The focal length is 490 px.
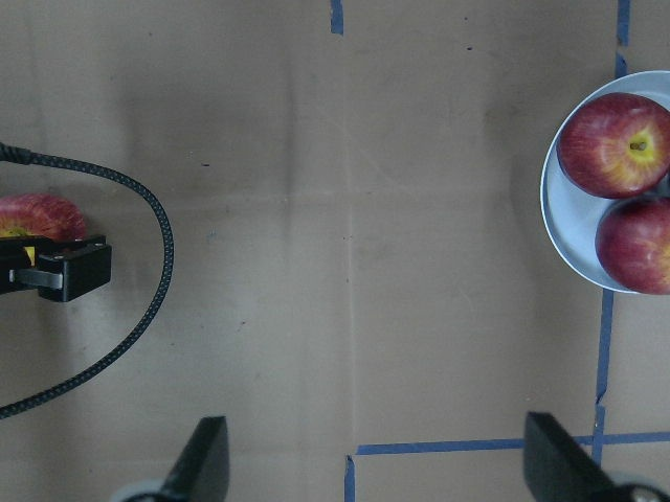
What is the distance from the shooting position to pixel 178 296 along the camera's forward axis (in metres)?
0.43

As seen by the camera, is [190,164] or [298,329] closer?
[190,164]

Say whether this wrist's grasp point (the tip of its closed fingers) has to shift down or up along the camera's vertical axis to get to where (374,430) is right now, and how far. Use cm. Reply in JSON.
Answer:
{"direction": "down", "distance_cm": 11.0}

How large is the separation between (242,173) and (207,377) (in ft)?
0.62

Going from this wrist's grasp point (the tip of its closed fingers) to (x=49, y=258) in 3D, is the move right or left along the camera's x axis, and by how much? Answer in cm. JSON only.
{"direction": "left", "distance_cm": 19.1}

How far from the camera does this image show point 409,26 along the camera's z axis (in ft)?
1.30

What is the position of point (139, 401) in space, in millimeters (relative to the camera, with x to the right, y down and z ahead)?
(-182, 137, 449)

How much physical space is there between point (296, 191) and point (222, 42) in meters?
0.14

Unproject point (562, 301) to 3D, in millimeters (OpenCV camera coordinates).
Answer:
(204, 44, 438)

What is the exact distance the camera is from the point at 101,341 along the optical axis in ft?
1.44

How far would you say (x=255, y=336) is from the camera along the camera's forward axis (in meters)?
0.44

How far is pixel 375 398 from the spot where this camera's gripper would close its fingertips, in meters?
0.30

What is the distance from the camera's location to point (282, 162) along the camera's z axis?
1.356ft

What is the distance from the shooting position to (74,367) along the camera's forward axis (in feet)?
1.45

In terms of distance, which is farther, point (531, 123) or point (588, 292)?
point (588, 292)

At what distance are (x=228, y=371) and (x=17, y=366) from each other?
0.631 ft

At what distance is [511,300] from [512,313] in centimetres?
1.2

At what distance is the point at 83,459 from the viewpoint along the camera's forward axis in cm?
45.7

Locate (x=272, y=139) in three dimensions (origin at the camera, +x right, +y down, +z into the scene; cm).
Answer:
(-5.4, -9.5, 41.0)

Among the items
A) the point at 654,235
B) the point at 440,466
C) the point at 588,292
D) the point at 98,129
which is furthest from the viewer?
the point at 440,466

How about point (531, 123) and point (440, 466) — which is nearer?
point (531, 123)

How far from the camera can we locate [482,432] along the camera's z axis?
1.508ft

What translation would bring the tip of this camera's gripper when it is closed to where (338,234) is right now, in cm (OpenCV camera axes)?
(-1.0, -7.3, 26.4)

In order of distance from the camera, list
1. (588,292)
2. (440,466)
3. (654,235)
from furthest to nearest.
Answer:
(440,466), (588,292), (654,235)

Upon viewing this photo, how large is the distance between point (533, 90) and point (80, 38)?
375mm

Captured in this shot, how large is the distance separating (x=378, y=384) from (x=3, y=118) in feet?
1.30

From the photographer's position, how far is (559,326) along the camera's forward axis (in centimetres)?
44.2
